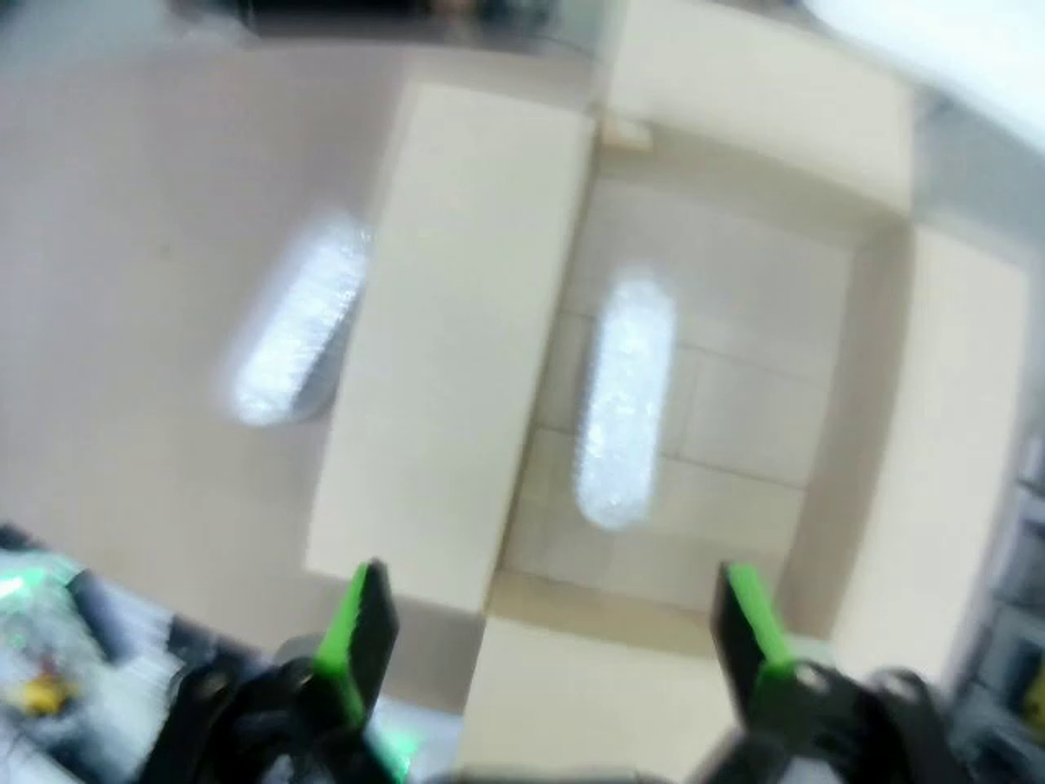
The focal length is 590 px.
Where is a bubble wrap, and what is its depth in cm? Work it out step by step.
Position in the image: (629, 374)
Edge pixels: (606, 528), (641, 276)
Size in the image = √((641 − 606)² + (528 − 276)²) = 254 px
Physical size ≈ 17.5 cm
Depth = focal length × physical size ÷ size in the image = 590 × 17.5 ÷ 254 = 40.6 cm
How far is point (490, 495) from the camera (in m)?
0.374
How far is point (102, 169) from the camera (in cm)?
49.9
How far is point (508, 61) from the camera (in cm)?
47.1
